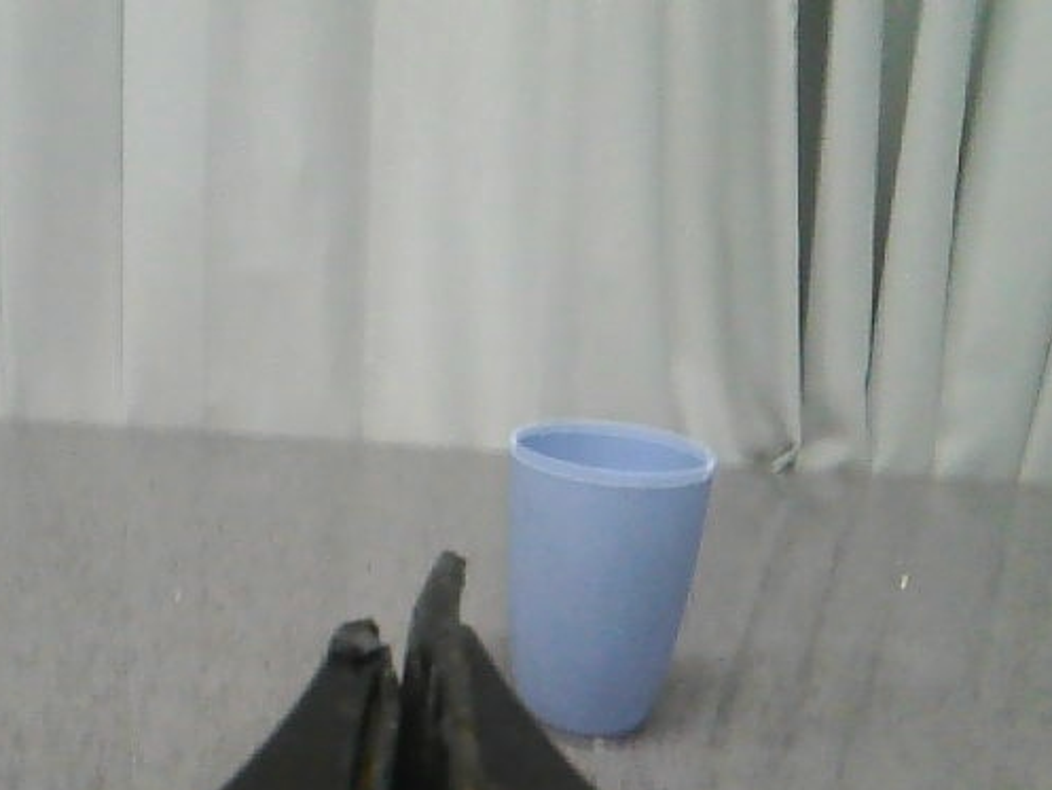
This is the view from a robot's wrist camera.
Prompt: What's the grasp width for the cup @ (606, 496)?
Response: about 2.6 inches

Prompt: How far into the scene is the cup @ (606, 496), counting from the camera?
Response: about 14.4 inches

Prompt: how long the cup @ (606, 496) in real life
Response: about 5.0 inches

